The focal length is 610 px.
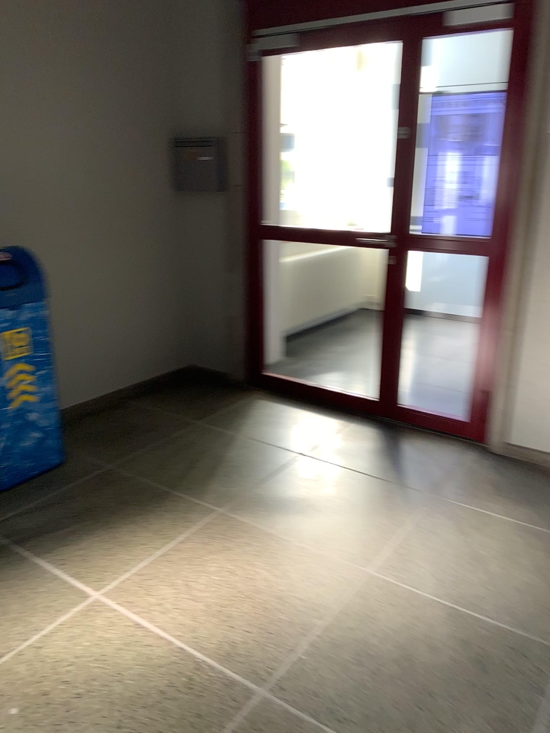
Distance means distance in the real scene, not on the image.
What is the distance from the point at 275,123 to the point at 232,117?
381 millimetres

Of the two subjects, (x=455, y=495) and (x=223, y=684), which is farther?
(x=455, y=495)

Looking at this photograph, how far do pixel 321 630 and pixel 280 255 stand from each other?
3001 mm

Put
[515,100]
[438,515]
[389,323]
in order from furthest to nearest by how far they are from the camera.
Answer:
[389,323], [515,100], [438,515]

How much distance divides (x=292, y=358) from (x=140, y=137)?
2.03 meters

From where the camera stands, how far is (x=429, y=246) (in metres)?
3.31

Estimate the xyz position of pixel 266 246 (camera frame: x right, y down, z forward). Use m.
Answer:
(-0.07, -0.80, 4.16)

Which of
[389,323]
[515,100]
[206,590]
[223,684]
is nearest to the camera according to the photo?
[223,684]

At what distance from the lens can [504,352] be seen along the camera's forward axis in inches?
122

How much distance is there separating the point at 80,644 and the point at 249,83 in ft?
10.3

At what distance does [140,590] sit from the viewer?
2.18m

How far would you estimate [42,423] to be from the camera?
2918 millimetres

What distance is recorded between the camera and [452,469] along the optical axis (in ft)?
10.1

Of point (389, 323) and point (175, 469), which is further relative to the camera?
point (389, 323)

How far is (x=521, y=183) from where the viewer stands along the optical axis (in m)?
2.88

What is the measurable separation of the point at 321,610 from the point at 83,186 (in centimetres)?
262

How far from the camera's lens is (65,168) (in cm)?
335

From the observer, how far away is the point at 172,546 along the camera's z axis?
2.42 meters

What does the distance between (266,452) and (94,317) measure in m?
1.37

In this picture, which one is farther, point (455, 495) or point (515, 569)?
point (455, 495)

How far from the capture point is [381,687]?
1.78 meters

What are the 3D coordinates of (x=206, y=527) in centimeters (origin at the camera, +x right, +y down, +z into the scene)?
(-29, 68, 256)

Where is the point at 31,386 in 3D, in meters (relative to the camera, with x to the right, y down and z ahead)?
(-1.14, 0.10, 2.84)
